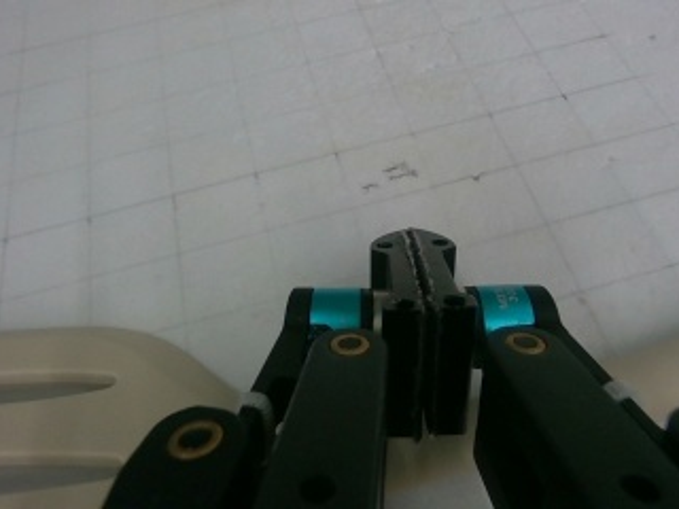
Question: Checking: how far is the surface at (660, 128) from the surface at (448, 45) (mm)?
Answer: 66

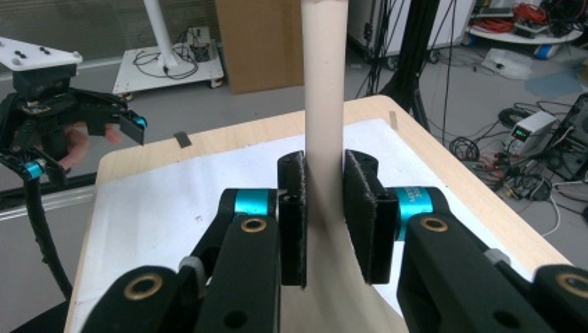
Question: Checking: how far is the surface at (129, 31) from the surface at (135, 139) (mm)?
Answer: 2345

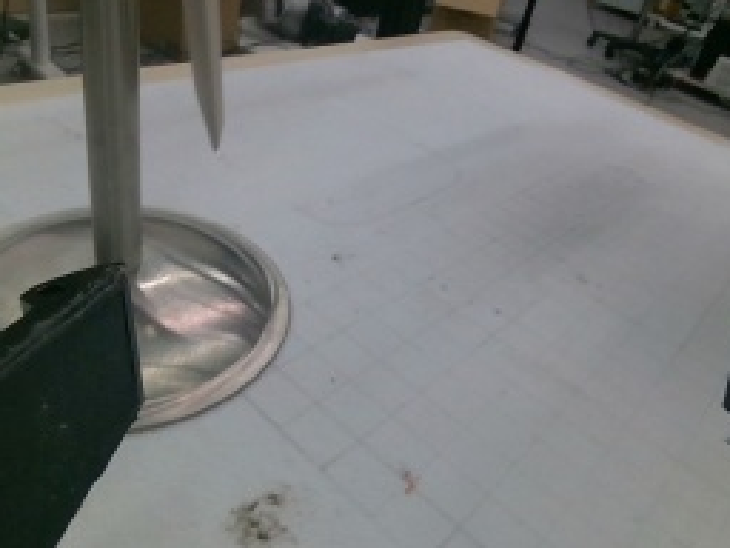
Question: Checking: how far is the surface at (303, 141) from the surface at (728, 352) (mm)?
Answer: 298

